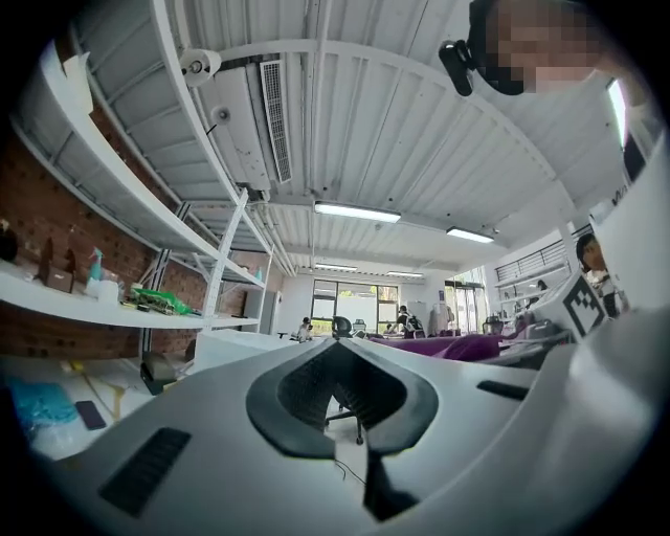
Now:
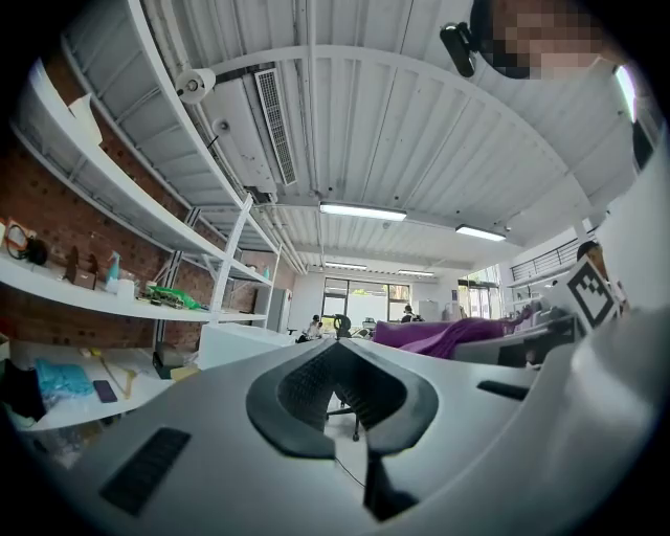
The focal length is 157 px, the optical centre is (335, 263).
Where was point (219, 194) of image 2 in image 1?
[214, 187]
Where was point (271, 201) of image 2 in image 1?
[264, 199]
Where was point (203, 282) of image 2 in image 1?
[191, 284]
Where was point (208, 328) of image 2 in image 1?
[203, 335]
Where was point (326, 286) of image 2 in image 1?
[315, 288]
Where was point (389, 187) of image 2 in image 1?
[384, 189]
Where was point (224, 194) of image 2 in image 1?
[220, 187]
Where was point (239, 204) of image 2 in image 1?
[235, 199]
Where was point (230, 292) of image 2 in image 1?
[220, 295]
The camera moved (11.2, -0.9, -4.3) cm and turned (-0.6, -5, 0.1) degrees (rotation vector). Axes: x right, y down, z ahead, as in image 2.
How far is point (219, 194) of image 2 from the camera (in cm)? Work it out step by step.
Same point in image 1: (214, 187)
Lens distortion: too large to triangulate
Depth by eye ≈ 97.2 cm
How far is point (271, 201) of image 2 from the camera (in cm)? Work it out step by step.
Same point in image 1: (264, 199)
Lens distortion: small
Without the rotation = (264, 199) rotated by (0.6, 5, -0.1) degrees = (280, 199)
Disparity in x = 280 - 271 = 9 px, too small to triangulate
Depth by eye ≈ 208.7 cm
